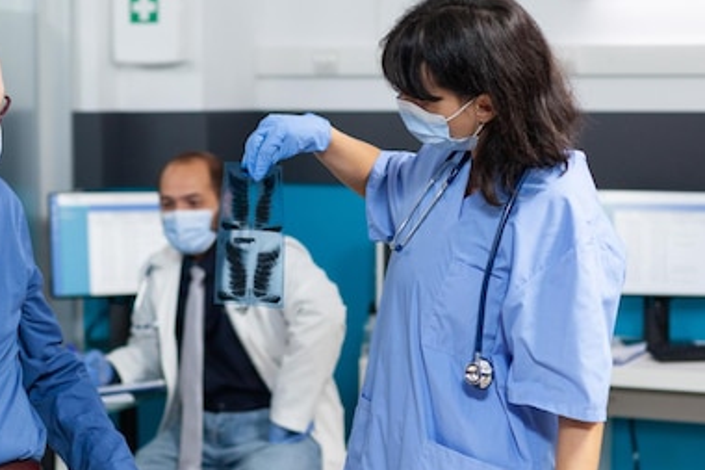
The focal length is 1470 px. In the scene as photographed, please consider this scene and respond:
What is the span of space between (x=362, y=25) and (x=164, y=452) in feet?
5.24

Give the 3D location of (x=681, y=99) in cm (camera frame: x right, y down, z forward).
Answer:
(92, -38, 415)

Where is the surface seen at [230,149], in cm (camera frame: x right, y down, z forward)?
(-37, -26, 441)

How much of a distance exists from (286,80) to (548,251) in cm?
273

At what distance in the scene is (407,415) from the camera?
203 cm

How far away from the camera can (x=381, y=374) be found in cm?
208

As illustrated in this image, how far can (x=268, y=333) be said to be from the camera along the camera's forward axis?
11.5ft

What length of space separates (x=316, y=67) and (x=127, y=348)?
4.09 ft

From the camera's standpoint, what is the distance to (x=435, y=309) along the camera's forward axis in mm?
2009

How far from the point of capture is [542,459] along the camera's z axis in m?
1.99

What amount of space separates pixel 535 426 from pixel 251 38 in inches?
110

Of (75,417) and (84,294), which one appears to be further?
(84,294)

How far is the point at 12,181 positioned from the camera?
414 centimetres

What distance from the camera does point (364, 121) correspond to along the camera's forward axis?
14.5 feet

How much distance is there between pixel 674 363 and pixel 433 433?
1930mm

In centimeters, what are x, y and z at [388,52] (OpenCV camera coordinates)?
(5, -25, 202)

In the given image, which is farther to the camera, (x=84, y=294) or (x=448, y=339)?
(x=84, y=294)

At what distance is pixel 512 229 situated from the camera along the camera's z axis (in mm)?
1959

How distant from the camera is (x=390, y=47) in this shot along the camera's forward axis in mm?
2013

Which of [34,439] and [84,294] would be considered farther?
[84,294]

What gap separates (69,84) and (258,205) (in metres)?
2.12
